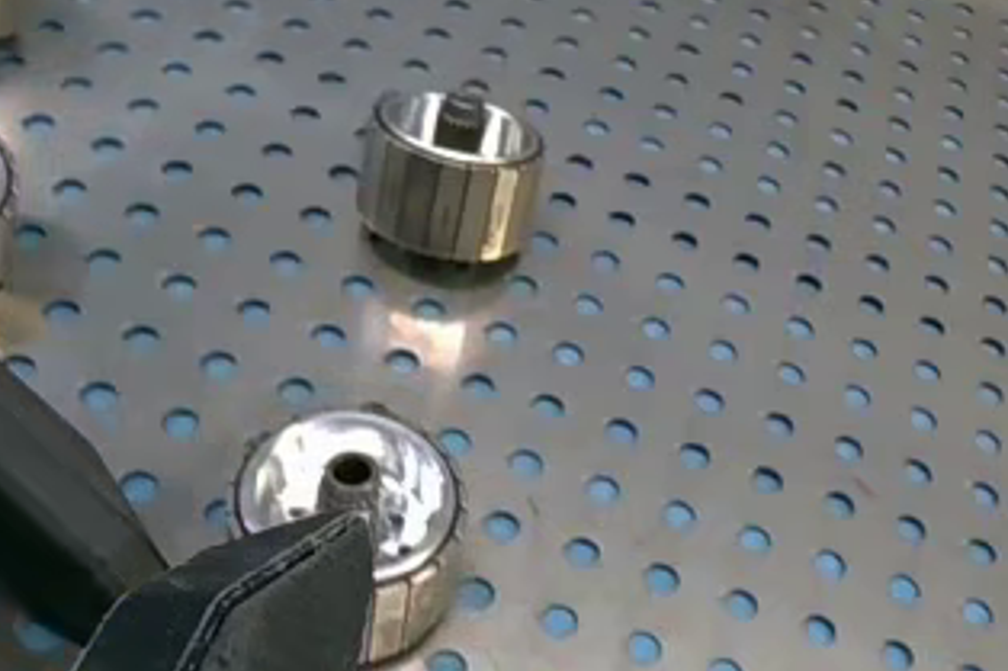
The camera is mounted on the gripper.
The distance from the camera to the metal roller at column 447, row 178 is 10 inches.
